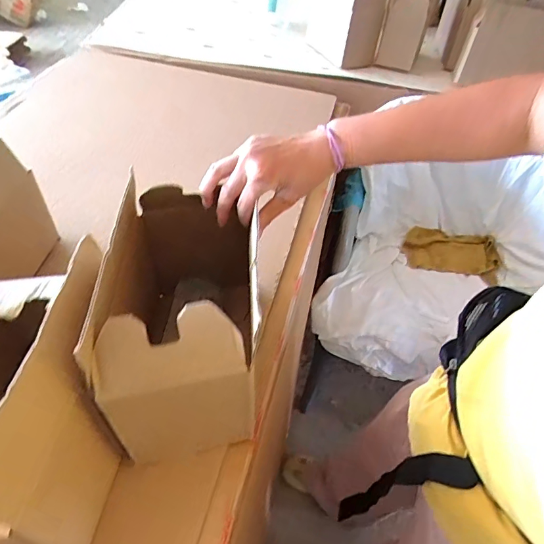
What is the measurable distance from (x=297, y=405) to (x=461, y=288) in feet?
1.91

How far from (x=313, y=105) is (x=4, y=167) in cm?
74.0

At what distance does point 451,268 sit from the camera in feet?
3.68

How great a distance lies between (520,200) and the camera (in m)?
1.07

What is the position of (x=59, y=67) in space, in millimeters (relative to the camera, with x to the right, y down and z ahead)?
(-509, -490, 1041)

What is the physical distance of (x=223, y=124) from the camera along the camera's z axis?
122.0cm

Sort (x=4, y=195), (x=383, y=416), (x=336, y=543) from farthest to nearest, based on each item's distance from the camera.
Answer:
(x=336, y=543) → (x=383, y=416) → (x=4, y=195)

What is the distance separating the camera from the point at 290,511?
3.780 ft

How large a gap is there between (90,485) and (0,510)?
7.7 centimetres

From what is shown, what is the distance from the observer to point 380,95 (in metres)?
1.13

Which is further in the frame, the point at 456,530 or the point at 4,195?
the point at 4,195

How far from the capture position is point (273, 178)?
409 millimetres

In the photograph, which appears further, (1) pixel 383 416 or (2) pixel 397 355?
(2) pixel 397 355

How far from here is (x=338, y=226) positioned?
106.6 cm

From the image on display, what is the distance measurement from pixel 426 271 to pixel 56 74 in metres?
1.05

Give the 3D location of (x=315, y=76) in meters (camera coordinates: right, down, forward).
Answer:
(0.108, -0.489, 1.087)

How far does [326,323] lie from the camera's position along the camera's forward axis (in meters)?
0.98

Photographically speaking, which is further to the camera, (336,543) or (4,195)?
(336,543)

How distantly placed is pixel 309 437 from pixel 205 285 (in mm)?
881

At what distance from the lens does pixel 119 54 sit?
1.03 meters

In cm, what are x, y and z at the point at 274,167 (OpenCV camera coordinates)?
(0.3, -9.7, 40.4)

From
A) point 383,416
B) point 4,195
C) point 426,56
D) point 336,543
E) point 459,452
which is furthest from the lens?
point 426,56

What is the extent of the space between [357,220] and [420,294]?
0.778ft
